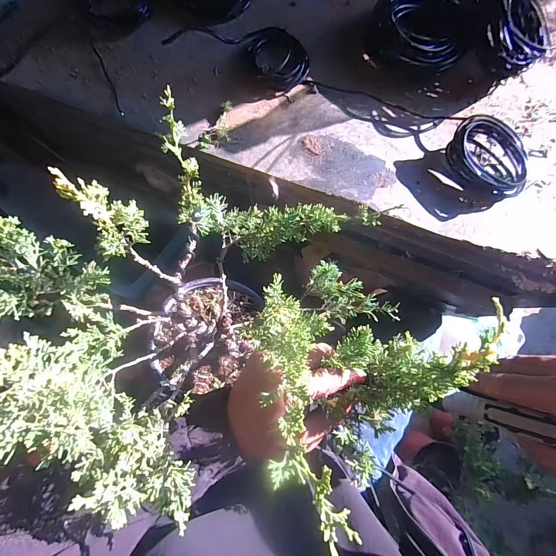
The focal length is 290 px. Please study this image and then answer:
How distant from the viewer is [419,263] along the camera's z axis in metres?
0.371

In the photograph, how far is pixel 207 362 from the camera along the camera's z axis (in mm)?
353

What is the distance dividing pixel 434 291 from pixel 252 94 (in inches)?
13.35

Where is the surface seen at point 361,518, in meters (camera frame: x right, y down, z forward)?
(0.073, 0.210, 0.255)

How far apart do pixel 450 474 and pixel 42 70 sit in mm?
1073

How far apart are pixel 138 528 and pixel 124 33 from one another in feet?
1.557

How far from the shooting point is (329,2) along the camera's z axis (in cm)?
34.8

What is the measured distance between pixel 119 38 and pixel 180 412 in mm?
398

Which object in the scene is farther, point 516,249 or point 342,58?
point 342,58

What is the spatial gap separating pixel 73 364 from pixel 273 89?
32.7cm

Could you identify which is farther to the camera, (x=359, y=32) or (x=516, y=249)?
(x=359, y=32)

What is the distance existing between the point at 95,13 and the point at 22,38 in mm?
84

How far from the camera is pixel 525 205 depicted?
0.311 metres

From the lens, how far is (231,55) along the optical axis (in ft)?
1.078

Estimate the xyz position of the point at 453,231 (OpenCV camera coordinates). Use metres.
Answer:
(0.183, -0.049, 0.305)

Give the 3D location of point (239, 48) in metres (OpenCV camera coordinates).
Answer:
(-0.044, -0.257, 0.328)

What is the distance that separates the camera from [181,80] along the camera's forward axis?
32.6cm

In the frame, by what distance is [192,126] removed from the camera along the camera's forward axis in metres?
0.315

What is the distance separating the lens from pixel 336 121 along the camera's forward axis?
0.325 metres

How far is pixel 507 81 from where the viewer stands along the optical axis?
1.092ft
